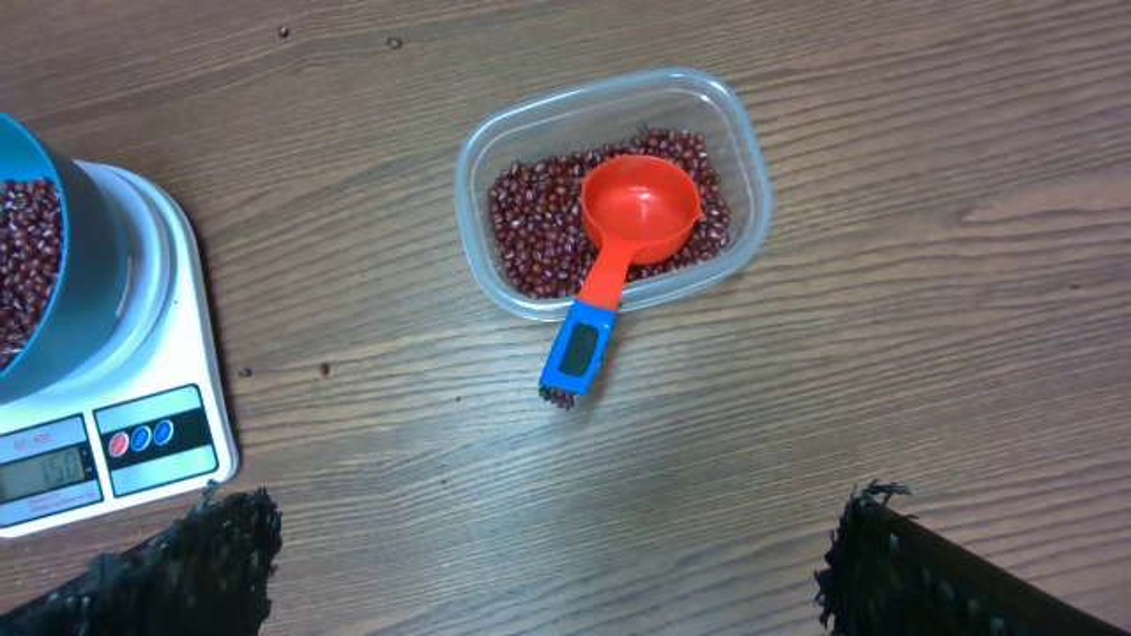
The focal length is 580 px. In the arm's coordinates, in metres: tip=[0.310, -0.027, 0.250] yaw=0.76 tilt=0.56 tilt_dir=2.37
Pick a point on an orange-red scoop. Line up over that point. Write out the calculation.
Orange-red scoop: at (640, 209)
Going straight down, the gripper lands at: (575, 427)
Gap right in the picture ~ 0.038 m
Gap up in the picture ~ 0.128 m
Picture right, in the arm's axes = (cos(yaw), sin(yaw)) = (cos(0.76), sin(0.76)) = (0.725, 0.689)
Picture up, in the arm's axes = (-sin(yaw), cos(yaw)) = (-0.689, 0.725)
Move = gap right * picture right + gap up * picture up = 0.038 * (0.725, 0.689) + 0.128 * (-0.689, 0.725) = (-0.061, 0.119) m
Goal = tip + move = (0.310, -0.027) + (-0.061, 0.119) = (0.249, 0.092) m
Length of the move = sqrt((-0.061)**2 + 0.119**2) = 0.134 m
Lined up already (within 0.02 m)? 0.134 >= 0.02, so no
